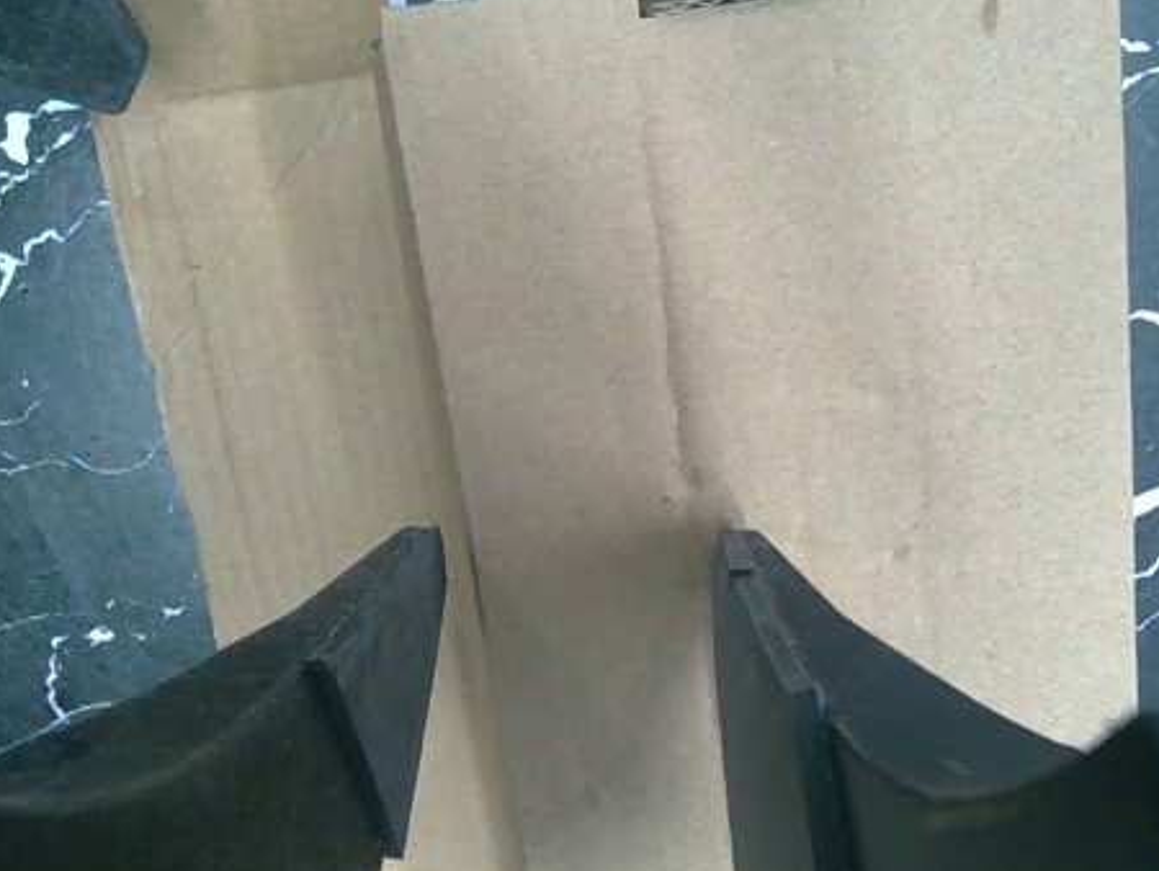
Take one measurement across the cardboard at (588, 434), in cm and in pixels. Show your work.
Physical size ≈ 14.8 cm
Endpoints: (174, 445), (1126, 420)
Size in pixels = √((1126 - 174)² + (445 - 420)²) = 952 px
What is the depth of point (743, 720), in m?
0.11
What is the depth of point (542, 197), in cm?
13.6
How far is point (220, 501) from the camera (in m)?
0.19
